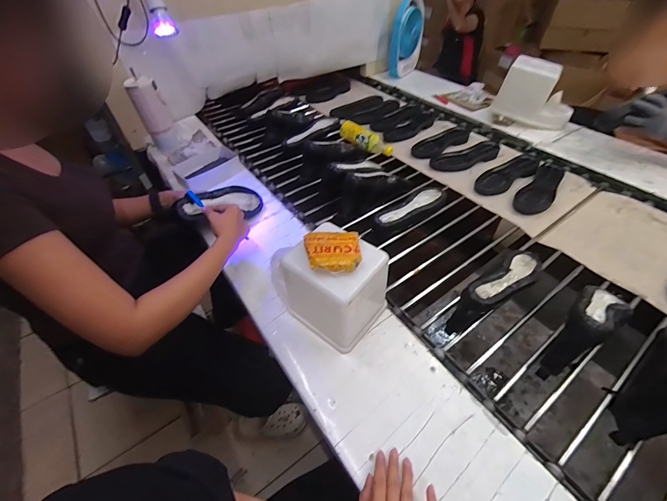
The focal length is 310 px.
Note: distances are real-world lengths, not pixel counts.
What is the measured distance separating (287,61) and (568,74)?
181.0cm

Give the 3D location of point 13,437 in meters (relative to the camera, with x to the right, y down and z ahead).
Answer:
(-1.369, 0.797, 1.330)

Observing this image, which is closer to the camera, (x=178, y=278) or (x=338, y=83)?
(x=178, y=278)

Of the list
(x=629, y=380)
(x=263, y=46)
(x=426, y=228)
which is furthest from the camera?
(x=263, y=46)

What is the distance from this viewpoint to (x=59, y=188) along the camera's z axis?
2.009 ft

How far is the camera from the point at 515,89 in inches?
42.97

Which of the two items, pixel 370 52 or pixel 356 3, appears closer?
pixel 356 3

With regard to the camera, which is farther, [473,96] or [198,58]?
[473,96]

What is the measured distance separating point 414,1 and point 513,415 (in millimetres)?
1592

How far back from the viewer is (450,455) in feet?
1.52

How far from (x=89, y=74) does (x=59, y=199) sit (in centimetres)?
32.8

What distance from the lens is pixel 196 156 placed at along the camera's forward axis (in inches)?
39.24

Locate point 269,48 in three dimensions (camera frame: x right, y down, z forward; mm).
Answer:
(-248, -781, 1205)

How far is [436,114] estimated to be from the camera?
1286 millimetres

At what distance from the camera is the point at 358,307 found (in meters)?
0.52

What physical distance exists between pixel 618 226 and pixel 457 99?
2.510ft

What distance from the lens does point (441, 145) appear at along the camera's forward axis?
1.11 m

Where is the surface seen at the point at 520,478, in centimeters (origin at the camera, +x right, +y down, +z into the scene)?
(26.5, 32.4, 44.2)

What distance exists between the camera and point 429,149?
1.10 meters

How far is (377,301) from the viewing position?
0.60m

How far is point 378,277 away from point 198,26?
1.03 m

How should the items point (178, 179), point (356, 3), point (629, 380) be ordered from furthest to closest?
point (356, 3) → point (178, 179) → point (629, 380)

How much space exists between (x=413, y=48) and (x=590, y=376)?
1482 mm
